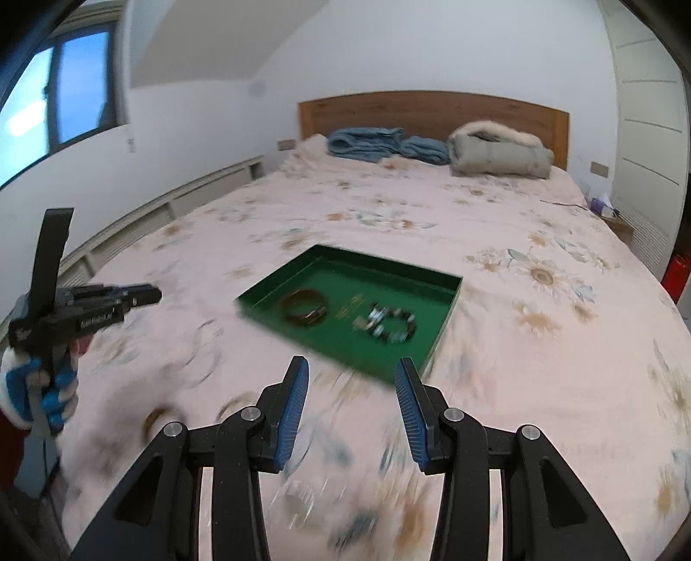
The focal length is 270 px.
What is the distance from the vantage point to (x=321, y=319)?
393 millimetres

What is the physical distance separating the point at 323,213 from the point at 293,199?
10.05 inches

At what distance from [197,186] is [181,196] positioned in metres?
0.147

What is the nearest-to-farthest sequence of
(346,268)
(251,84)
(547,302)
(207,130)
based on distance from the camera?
(547,302), (346,268), (207,130), (251,84)

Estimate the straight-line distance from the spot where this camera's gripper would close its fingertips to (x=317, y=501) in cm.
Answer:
16.9

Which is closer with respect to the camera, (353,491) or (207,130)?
(353,491)

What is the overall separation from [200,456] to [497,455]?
9.1 centimetres

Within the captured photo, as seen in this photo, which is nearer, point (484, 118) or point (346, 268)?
point (346, 268)

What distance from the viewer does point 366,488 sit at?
19.9 cm

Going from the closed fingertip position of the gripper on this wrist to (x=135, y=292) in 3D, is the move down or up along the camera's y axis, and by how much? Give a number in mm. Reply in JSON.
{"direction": "up", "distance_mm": 39}

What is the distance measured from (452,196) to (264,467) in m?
0.968

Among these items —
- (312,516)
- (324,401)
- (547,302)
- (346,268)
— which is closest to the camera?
(312,516)

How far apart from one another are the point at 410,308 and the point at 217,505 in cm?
38.0

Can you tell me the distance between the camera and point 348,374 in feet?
1.015

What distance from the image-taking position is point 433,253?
1.731 ft

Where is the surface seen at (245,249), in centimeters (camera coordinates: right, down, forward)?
(-27.1, -11.4, 63.5)

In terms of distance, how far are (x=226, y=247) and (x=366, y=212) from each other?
16.00 inches

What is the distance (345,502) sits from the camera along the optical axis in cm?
18.8

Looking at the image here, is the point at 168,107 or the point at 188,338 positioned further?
the point at 168,107

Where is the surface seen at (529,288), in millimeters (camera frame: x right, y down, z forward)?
(317, -10, 398)

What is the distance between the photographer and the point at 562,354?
10.82 inches

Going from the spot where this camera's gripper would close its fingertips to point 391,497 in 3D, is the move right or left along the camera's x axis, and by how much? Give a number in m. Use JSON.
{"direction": "right", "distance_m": 0.035}

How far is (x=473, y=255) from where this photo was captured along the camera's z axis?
0.509 m

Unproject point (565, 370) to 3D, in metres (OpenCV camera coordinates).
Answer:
(0.281, 0.099, 0.255)

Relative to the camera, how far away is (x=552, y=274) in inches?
16.79

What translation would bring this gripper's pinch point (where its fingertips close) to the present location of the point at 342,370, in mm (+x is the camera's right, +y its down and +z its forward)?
(-12, 56, 185)

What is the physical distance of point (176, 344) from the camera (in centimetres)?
37.1
